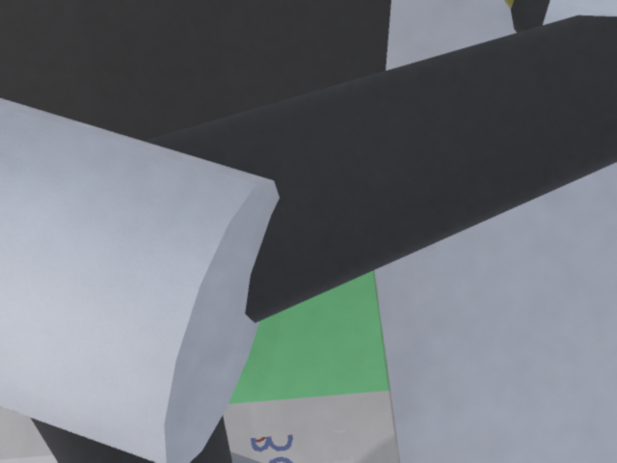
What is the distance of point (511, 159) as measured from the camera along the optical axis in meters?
0.46

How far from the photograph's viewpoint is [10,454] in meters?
0.85

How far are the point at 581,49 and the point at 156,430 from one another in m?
0.28

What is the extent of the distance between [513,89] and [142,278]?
211 millimetres

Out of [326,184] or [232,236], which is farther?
[326,184]

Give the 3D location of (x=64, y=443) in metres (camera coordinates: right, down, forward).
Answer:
(-0.091, 0.079, 0.412)

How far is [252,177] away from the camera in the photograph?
1.171ft

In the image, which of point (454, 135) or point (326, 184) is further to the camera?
point (454, 135)

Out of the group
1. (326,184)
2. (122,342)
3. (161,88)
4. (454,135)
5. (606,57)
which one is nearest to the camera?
(122,342)

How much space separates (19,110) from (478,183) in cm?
18.4

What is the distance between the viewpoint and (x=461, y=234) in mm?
1730

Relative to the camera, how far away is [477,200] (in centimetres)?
45.3

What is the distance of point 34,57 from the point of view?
30.53 inches

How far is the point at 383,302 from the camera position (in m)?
1.67

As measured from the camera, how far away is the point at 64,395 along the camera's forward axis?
0.33 meters

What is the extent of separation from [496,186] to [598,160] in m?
0.08

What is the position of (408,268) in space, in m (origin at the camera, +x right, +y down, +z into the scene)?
(0.154, 0.057, 1.701)

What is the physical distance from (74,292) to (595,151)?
0.908ft

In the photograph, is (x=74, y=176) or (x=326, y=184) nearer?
(x=74, y=176)

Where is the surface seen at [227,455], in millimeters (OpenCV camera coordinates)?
(-38, 104, 514)

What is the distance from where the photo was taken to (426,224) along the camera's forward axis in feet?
1.43

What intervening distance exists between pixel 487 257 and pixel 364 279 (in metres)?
0.82

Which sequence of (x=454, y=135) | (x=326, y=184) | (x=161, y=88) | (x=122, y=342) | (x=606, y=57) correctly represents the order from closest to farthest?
(x=122, y=342), (x=326, y=184), (x=454, y=135), (x=606, y=57), (x=161, y=88)
